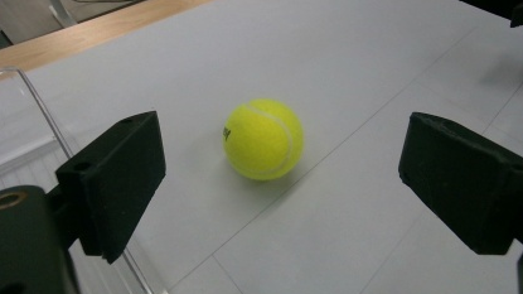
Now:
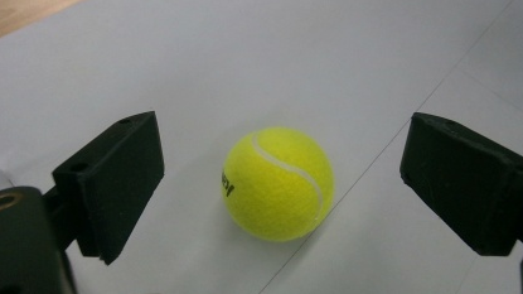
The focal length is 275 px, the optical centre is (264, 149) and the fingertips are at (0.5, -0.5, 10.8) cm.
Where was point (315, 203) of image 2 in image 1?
[286, 141]
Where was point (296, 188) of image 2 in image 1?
[272, 127]
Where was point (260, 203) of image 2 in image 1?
[247, 138]
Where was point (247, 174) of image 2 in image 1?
[239, 120]
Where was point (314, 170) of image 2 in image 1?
[285, 120]
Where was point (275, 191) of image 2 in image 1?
[257, 129]
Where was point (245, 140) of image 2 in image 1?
[240, 105]
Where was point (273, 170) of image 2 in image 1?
[256, 116]
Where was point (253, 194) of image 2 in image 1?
[243, 132]
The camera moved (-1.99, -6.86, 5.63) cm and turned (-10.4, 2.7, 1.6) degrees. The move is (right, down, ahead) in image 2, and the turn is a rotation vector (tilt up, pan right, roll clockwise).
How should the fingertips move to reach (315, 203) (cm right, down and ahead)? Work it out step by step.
In image 1: (286, 141)
Lens distortion: small
Corrected for the turn = (286, 141) rotated by (10.4, -2.7, -1.6) degrees = (272, 90)
Disparity in y = 90 - 203 = -113 px
Pixels from centre = 90 - 149 = -59 px
Depth = (focal length × move down - pixels from centre × move ahead) / disparity = (275 × (-6.86) - (-59) × 5.63) / (-113) = (-1886.5 - (-332.17)) / (-113) = -1554.33 / (-113) = 13.8 cm
Right of the camera = (x - centre x) × depth / focal length = (315 - 264) × 13.8 / 275 = 2.6 cm
Down from the camera = (y - centre y) × depth / focal length = (203 - 149) × 13.8 / 275 = 2.7 cm
Offset = (right, down, depth) - fingertips = (2.6, 2.7, 13.8) - (0.5, -0.5, 10.8) = (2.1, 3.2, 3.0) cm
Would the fingertips close on that exact spot? no
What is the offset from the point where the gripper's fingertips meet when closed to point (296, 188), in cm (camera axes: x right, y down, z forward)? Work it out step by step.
In image 1: (272, 127)
Lens distortion: small
Corrected for the turn = (272, 127) rotated by (10.4, -2.7, -1.6) degrees = (258, 75)
Disparity in y = 75 - 188 = -113 px
Pixels from centre = 75 - 149 = -74 px
Depth = (focal length × move down - pixels from centre × move ahead) / disparity = (275 × (-6.86) - (-74) × 5.63) / (-113) = (-1886.5 - (-416.62)) / (-113) = -1469.88 / (-113) = 13.0 cm
Right of the camera = (x - centre x) × depth / focal length = (296 - 264) × 13.0 / 275 = 1.5 cm
Down from the camera = (y - centre y) × depth / focal length = (188 - 149) × 13.0 / 275 = 1.8 cm
Offset = (right, down, depth) - fingertips = (1.5, 1.8, 13.0) - (0.5, -0.5, 10.8) = (1.0, 2.3, 2.2) cm
Would the fingertips close on that exact spot? no
